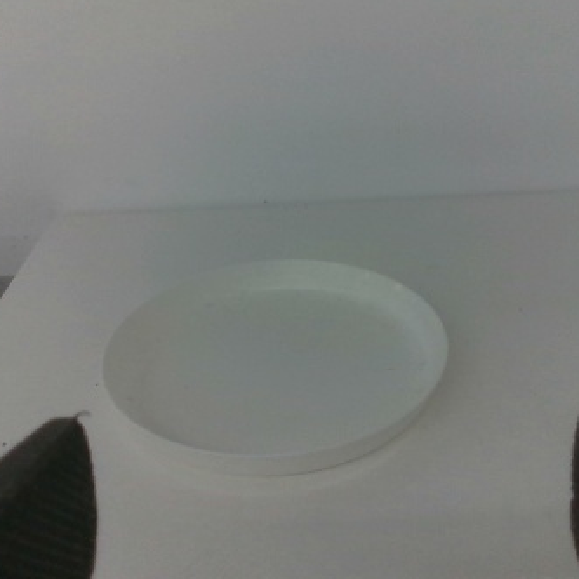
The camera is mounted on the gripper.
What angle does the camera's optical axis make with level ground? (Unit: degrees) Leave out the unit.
30
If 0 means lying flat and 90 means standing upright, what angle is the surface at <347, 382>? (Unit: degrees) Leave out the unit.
1
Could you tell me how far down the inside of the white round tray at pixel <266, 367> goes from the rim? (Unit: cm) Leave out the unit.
1.7
